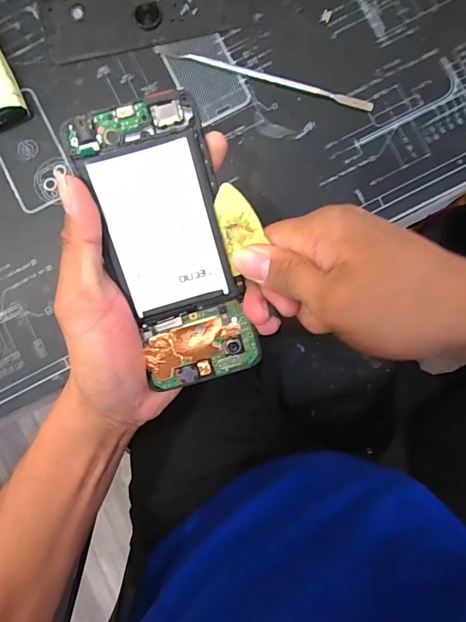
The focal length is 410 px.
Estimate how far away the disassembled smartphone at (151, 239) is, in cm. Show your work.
Edge pixels: (124, 105), (204, 381)
True size across the view ≈ 16.3 cm
Size in the image = √((204 − 124)² + (381 − 105)²) = 287 px
Depth = focal length × true size ÷ size in the image = 410 × 16.3 ÷ 287 = 23.3 cm
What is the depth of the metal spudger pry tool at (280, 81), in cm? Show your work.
Edge pixels: (167, 53), (372, 110)
True size across the view ≈ 15.7 cm
Size in the image = √((372 − 167)² + (110 − 53)²) = 213 px
Depth = focal length × true size ÷ size in the image = 410 × 15.7 ÷ 213 = 30.2 cm
